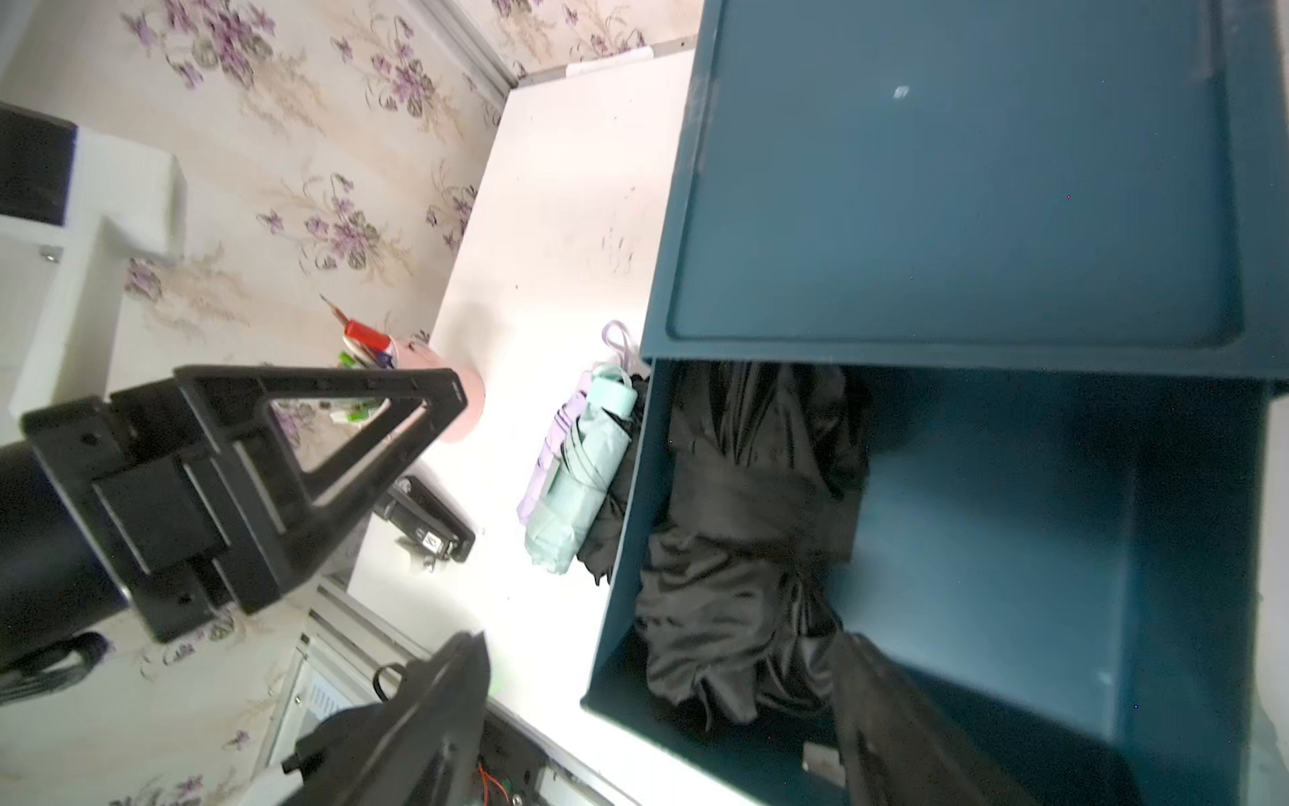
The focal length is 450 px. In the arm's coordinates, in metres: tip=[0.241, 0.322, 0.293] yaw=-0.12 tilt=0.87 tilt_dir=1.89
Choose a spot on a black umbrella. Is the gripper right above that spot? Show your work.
Black umbrella: at (739, 523)
Going straight down, the gripper lands at: (750, 613)
Error right in the image ≈ -0.004 m
Error up in the image ≈ 0.030 m
Image right, in the arm's axes = (cos(yaw), sin(yaw)) = (cos(-0.12), sin(-0.12)) = (0.993, -0.120)
Image up, in the arm's axes = (-sin(yaw), cos(yaw)) = (0.120, 0.993)
Move = error right * image right + error up * image up = -0.004 * (0.993, -0.120) + 0.030 * (0.120, 0.993) = (0.000, 0.030) m
Goal = tip + move = (0.241, 0.322) + (0.000, 0.030) = (0.241, 0.352) m
Distance to move = sqrt(0.000^2 + 0.030^2) = 0.030 m
Lined up (within 0.02 m)? 0.030 >= 0.02, so no
